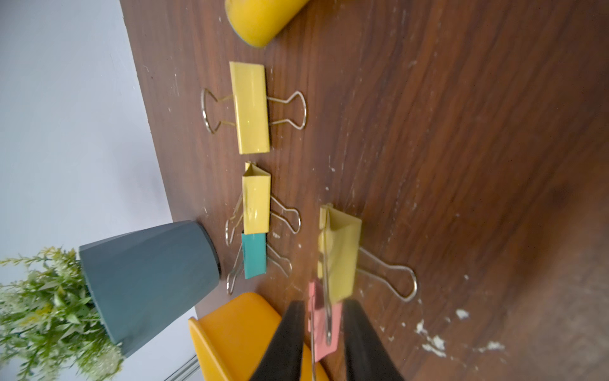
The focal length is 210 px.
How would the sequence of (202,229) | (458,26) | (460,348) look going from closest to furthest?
(458,26)
(460,348)
(202,229)

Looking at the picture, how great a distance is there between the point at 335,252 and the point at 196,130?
0.707 ft

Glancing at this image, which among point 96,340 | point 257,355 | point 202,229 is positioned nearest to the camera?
point 257,355

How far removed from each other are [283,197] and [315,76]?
0.084 m

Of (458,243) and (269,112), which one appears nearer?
(458,243)

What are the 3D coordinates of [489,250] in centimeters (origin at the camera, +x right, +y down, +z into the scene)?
(6.7, 2.1, 8.2)

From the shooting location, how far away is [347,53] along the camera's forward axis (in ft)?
0.324

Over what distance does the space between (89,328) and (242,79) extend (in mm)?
286

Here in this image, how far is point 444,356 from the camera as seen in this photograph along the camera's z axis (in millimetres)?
108

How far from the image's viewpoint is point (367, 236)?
0.120 meters

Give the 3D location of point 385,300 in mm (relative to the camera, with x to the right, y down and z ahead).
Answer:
(41, 58, 124)

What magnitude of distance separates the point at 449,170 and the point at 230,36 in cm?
16.6

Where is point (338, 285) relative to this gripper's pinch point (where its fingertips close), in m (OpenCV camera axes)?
(0.014, 0.002, 0.033)

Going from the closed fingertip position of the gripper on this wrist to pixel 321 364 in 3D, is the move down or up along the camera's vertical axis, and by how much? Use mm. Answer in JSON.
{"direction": "down", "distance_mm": 92}

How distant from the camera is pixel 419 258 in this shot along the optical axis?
0.102m

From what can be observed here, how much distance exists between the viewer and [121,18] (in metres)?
0.306

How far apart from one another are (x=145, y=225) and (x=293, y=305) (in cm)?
51.3

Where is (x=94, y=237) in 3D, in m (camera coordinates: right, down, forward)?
(-0.416, 0.080, 0.400)

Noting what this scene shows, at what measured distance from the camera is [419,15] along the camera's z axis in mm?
77

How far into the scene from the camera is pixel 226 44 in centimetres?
16.1

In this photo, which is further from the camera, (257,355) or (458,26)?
(257,355)

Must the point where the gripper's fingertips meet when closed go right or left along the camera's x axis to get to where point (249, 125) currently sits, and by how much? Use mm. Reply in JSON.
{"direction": "left", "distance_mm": 44}

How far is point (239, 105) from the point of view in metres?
0.136

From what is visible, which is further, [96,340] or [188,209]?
[188,209]

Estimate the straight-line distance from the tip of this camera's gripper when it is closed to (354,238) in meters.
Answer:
0.042

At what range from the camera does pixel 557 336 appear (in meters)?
0.075

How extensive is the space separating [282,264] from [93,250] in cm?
21.4
